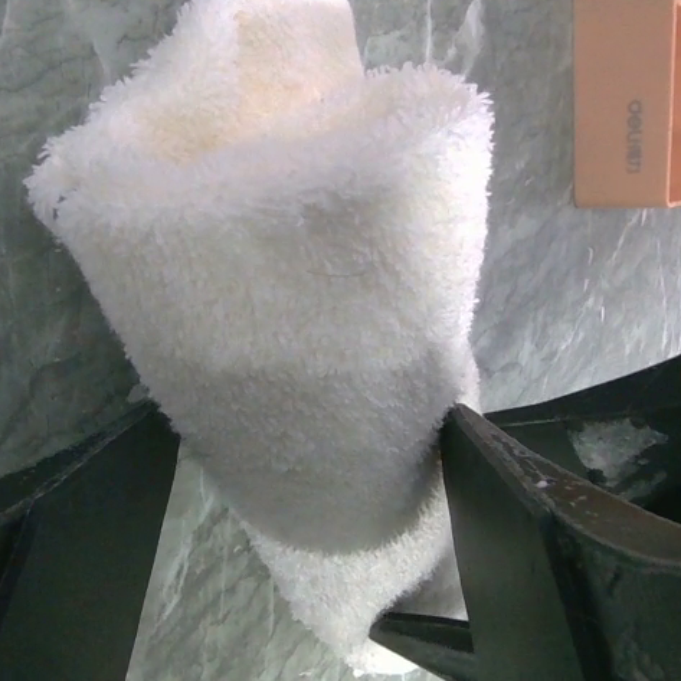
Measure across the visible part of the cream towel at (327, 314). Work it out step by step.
True span ≈ 7.4 cm
Edges: (171, 417), (486, 211)
Apparent span = √((486 − 171)² + (417 − 211)²) = 376 px
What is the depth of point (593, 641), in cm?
6.3
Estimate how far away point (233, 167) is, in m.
0.107
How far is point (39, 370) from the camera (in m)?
0.130
